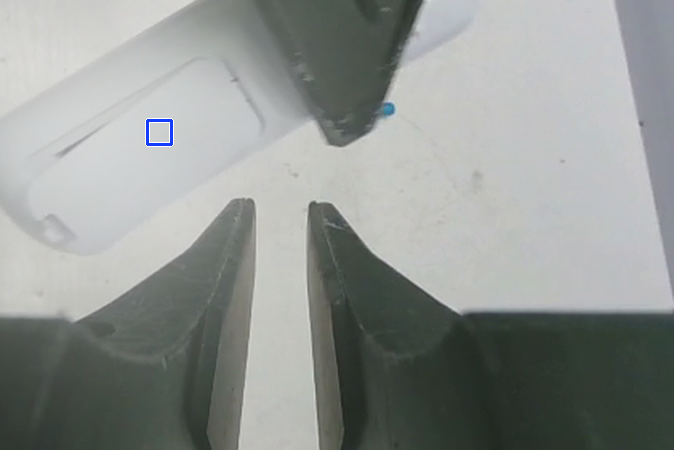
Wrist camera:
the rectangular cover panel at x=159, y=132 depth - 16.0 cm
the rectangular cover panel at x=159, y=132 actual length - 6.0 cm
